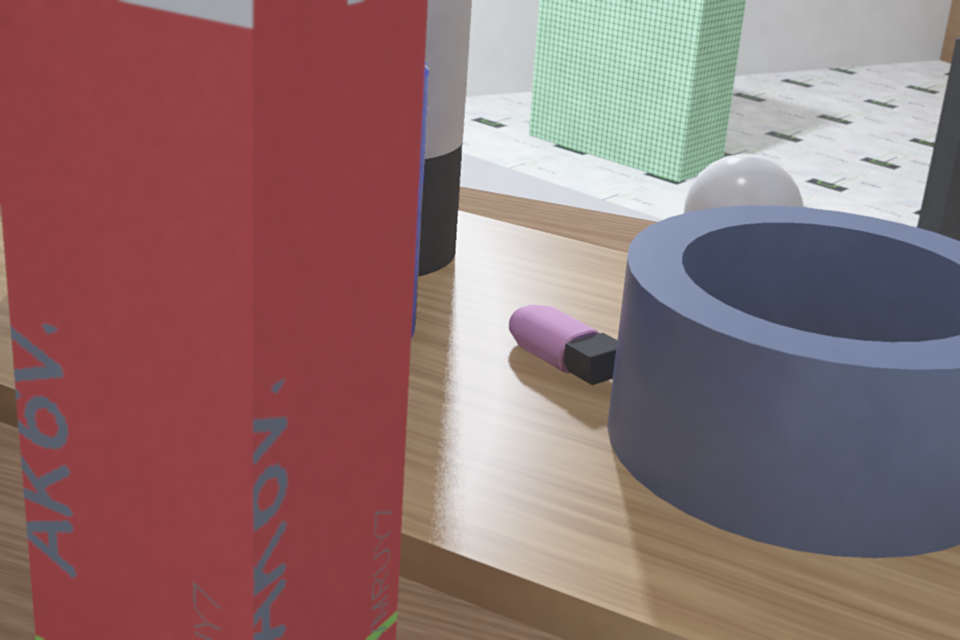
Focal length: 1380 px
Query: Which one is closer to the lens, the plug at pixel (564, 342) or the surface at (470, 198), in this image? Tell me briefly.
Result: The nearer one is the plug at pixel (564, 342).
Query: Depth order question: does the surface at (721, 45) come after the surface at (876, 410) going away from the camera? (Y/N)
Result: Y
Query: Find the distance between the surface at (158, 294) and the camera. Answer in cm. Tell me briefly.
Result: It's 18.0 cm away.
Query: Who is nearer to the camera, the surface at (866, 35) or the surface at (379, 459)? Tell me briefly.
Result: It's the surface at (379, 459).
